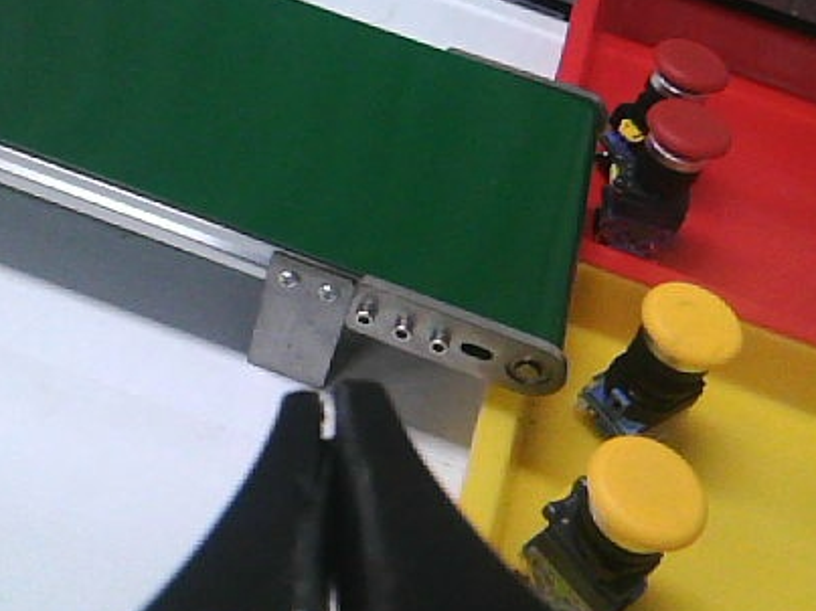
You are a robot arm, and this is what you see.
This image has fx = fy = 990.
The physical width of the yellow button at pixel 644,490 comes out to 4 cm.
